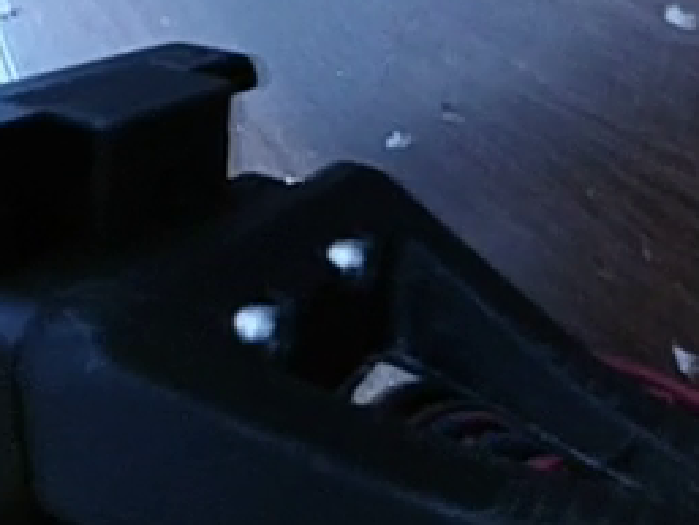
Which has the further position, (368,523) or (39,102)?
(39,102)

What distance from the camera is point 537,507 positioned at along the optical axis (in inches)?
3.35

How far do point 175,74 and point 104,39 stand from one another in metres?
0.26

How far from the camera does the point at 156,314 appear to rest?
0.09 metres

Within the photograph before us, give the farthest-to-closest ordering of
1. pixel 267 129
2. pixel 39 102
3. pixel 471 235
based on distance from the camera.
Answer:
pixel 267 129 > pixel 471 235 > pixel 39 102

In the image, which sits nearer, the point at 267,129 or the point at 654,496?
the point at 654,496

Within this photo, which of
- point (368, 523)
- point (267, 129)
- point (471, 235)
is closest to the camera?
point (368, 523)

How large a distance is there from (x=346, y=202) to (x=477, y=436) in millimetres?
35

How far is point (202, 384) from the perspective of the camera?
0.08 metres

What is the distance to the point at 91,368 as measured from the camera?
8.2 centimetres

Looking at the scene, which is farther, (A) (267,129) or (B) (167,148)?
(A) (267,129)

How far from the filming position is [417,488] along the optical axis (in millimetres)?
83

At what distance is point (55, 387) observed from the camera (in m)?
0.09

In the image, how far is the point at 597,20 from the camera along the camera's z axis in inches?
4.76

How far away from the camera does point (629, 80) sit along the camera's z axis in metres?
0.12

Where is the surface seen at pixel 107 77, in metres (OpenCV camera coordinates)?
(-0.032, -0.023, 0.117)

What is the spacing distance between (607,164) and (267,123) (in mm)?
117

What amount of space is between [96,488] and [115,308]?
0.02 metres

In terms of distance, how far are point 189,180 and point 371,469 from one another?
0.05 metres

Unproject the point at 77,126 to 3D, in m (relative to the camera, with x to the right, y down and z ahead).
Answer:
(-0.032, -0.015, 0.105)

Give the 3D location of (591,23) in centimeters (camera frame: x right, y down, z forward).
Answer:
(3.3, -3.3, 12.2)

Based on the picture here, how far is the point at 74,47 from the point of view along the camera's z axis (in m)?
0.42

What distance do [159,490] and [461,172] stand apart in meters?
0.09
